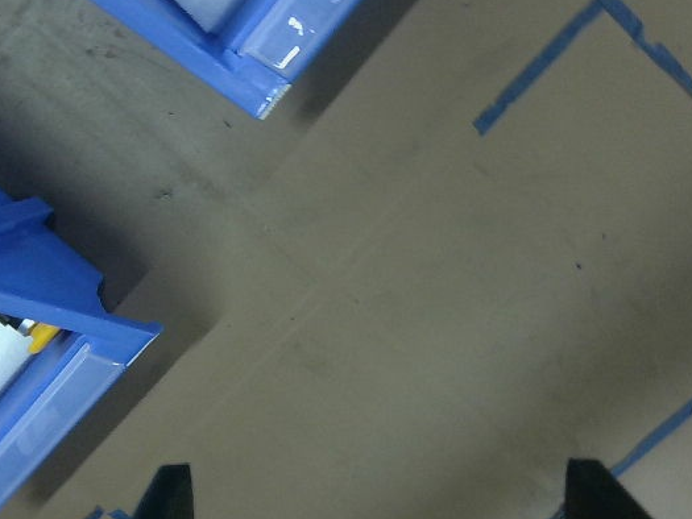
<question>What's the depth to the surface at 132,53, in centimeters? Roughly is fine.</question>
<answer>~37 centimeters</answer>
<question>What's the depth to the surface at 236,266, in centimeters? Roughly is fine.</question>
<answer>~40 centimeters</answer>
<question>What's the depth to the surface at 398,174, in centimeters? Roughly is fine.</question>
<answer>~38 centimeters</answer>
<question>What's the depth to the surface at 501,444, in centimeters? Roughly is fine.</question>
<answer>~43 centimeters</answer>
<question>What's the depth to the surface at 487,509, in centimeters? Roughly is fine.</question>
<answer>~44 centimeters</answer>
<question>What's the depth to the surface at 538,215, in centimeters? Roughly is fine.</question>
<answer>~39 centimeters</answer>
